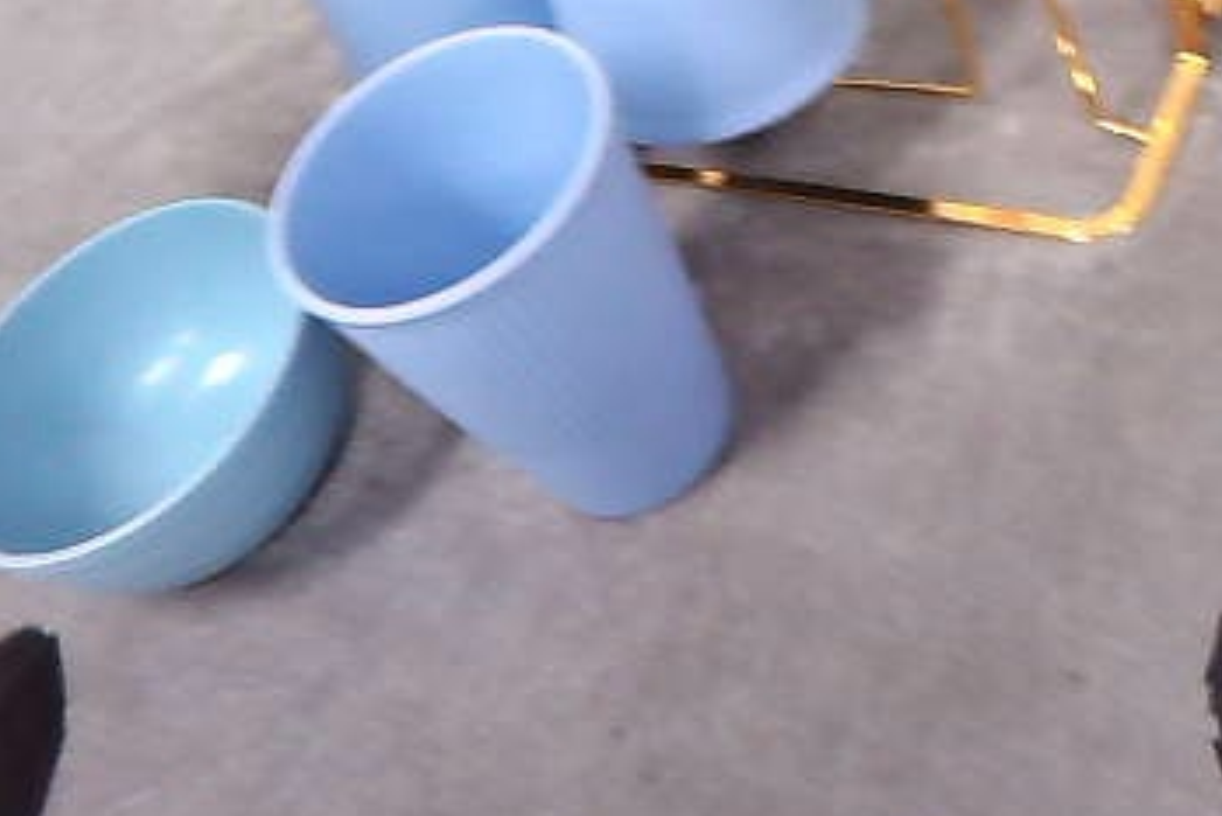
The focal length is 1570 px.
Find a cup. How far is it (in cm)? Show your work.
Location: (463, 215)
Edges: (394, 62), (577, 505)
Size in pixels = sqrt((577 - 394)^2 + (505 - 62)^2) = 479 px
True size ≈ 11.7 cm
Depth = focal length * true size / size in pixels = 1570 * 11.7 / 479 = 38.3 cm
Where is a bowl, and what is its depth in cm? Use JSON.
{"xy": [145, 415], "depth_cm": 47.9}
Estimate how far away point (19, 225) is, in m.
0.606
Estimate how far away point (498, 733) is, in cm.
37.8
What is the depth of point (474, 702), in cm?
38.7
